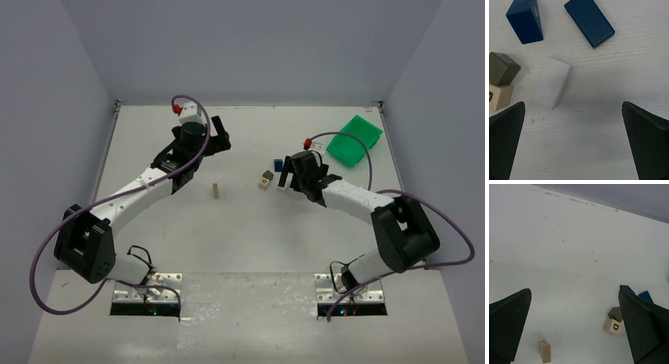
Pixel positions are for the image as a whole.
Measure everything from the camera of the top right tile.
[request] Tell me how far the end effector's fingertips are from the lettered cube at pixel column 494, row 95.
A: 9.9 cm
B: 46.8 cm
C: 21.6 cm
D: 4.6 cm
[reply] A: 9.9 cm
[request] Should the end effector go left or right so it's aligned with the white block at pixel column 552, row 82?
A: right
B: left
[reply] B: left
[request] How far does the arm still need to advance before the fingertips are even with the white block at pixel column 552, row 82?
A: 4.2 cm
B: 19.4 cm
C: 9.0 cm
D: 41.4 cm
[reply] A: 4.2 cm
